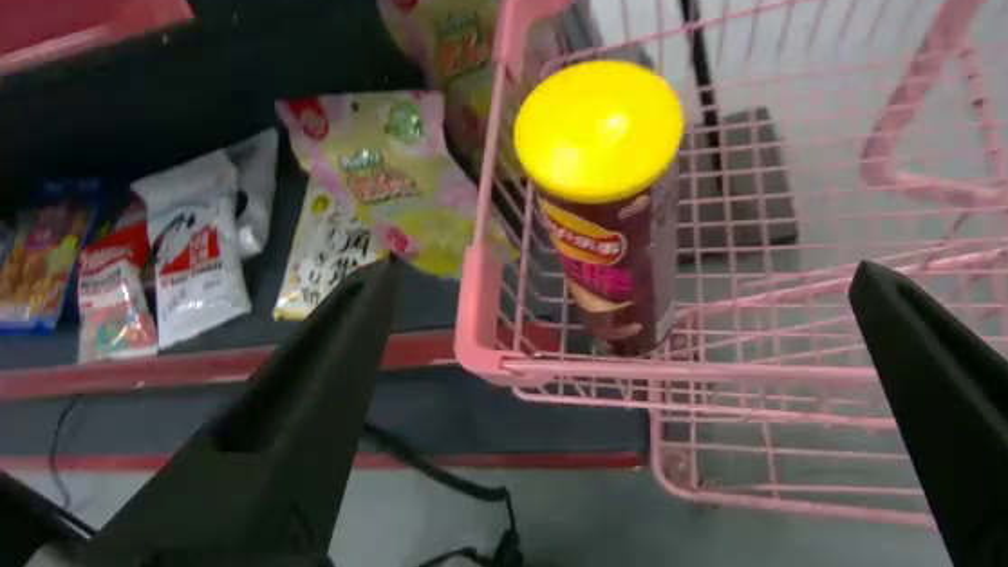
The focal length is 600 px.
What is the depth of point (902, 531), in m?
0.843
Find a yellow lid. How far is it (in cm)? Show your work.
Position in the image: (600, 116)
Endpoints: (515, 132), (681, 132)
Apparent size = 681 - 515 = 166 px
Physical size ≈ 7.0 cm
Depth = focal length * physical size / apparent size = 600 * 7.0 / 166 = 25.3 cm
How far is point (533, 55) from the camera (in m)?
0.472
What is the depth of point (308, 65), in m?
0.676
